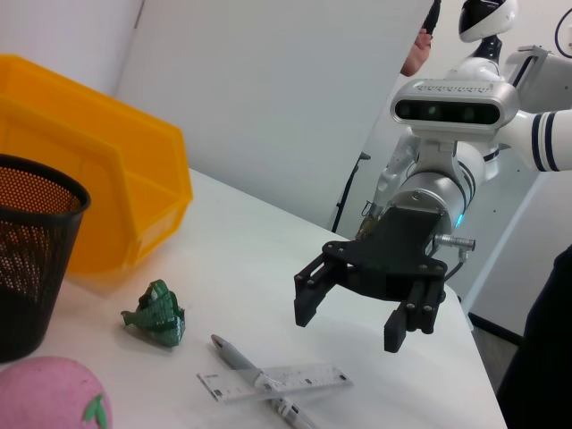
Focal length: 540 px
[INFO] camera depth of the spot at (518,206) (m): 2.03
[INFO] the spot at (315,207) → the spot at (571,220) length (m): 2.10
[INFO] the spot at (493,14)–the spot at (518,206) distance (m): 0.69
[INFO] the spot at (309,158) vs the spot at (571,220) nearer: spot at (309,158)
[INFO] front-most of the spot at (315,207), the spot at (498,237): spot at (315,207)
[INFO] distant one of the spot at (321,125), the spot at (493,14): spot at (493,14)
